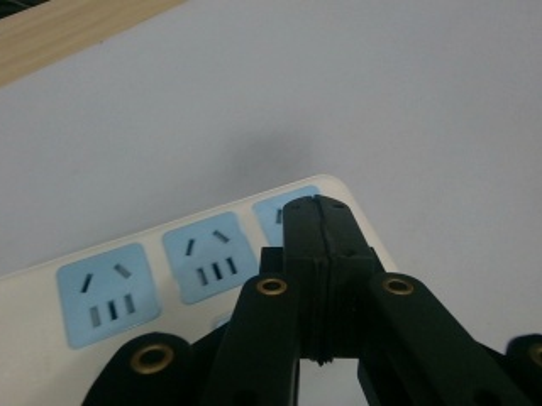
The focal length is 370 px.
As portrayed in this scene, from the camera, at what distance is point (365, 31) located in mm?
299

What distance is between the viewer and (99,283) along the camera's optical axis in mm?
146

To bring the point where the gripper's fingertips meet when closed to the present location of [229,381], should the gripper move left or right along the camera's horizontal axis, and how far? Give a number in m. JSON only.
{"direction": "left", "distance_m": 0.018}

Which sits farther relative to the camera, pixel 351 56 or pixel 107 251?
pixel 351 56

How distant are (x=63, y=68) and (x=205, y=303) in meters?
0.198

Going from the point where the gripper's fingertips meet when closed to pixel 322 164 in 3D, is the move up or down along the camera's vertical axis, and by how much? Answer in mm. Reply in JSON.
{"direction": "up", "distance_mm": 31}

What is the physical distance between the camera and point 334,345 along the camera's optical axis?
0.079m

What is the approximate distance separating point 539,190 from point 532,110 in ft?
0.250

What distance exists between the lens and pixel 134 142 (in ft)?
0.725

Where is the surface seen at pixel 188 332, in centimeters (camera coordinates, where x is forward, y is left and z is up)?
(14.0, 3.1, -4.9)

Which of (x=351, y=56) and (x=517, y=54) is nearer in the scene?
(x=351, y=56)

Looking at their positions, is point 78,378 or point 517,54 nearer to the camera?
point 78,378

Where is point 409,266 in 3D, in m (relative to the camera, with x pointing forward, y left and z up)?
(0.197, -0.075, -0.034)

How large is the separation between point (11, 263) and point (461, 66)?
1.079 ft

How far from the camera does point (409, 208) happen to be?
0.216 metres

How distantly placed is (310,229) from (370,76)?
0.722 ft

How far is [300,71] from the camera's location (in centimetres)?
26.7

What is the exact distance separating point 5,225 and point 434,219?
0.231 meters

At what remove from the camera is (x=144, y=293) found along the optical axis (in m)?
0.146

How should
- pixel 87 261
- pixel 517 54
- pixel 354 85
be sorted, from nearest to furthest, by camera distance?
pixel 87 261 < pixel 354 85 < pixel 517 54

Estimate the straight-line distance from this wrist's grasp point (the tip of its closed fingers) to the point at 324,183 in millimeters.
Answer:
72

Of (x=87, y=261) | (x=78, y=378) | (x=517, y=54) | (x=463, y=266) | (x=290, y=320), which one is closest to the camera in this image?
(x=290, y=320)

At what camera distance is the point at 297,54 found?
0.905 ft

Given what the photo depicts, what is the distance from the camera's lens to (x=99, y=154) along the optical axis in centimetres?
21.4

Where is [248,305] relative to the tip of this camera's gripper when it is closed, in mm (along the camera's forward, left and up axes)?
(-48, 16, -11)

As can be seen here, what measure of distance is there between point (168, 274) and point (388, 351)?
4.25 inches

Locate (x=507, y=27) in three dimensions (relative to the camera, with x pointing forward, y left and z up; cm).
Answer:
(32.3, -21.3, 15.8)
